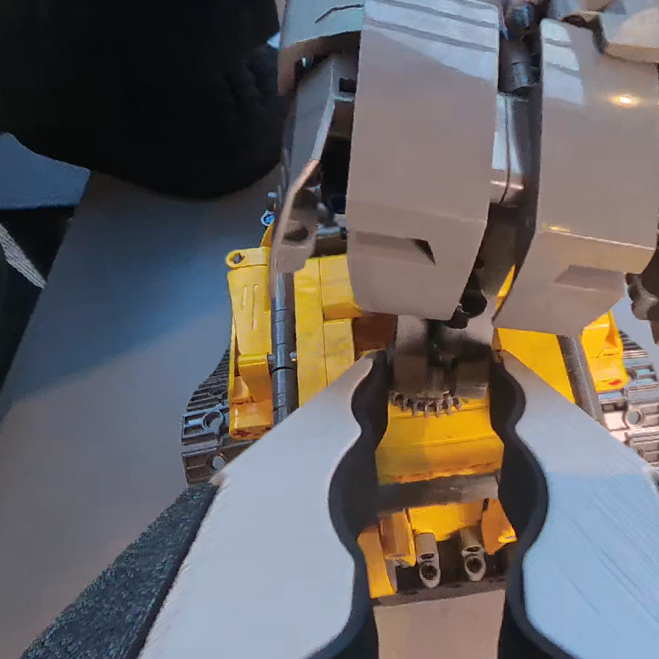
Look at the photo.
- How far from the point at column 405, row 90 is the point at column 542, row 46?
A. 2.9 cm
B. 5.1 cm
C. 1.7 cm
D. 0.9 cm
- A
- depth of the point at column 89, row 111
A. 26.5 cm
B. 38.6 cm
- B
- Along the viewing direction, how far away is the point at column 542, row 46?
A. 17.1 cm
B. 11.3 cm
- B
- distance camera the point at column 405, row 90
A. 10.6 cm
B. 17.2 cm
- A
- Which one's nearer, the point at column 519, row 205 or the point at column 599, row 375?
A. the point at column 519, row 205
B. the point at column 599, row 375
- A
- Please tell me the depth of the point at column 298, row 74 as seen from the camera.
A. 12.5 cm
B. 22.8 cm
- A
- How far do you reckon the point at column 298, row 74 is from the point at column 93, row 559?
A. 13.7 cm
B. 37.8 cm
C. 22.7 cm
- C
